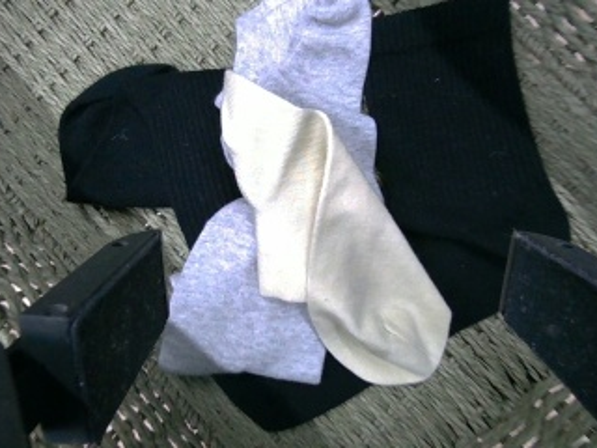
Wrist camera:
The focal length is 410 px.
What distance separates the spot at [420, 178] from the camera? around 0.192m
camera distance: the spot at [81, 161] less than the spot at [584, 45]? no
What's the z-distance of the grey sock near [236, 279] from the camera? around 0.177m
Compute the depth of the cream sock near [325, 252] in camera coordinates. around 0.160m
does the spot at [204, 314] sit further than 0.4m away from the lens no
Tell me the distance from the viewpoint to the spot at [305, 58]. around 0.191m
